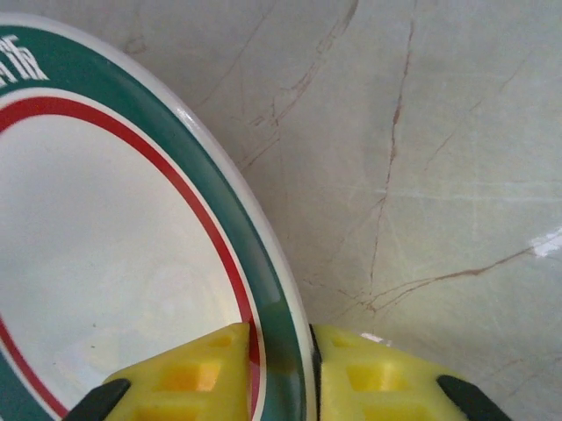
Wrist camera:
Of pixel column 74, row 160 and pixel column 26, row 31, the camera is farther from pixel column 74, row 160.
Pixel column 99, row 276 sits 12.7 cm from the camera.
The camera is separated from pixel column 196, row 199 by 9.4 cm.
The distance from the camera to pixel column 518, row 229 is 7.6 cm.
